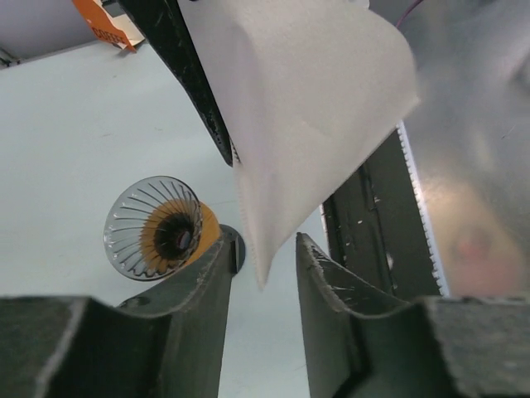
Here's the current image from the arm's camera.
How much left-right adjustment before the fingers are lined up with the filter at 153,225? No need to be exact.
Probably 0.13 m to the left.
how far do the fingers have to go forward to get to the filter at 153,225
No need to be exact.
Roughly 0.14 m ahead of the tips.
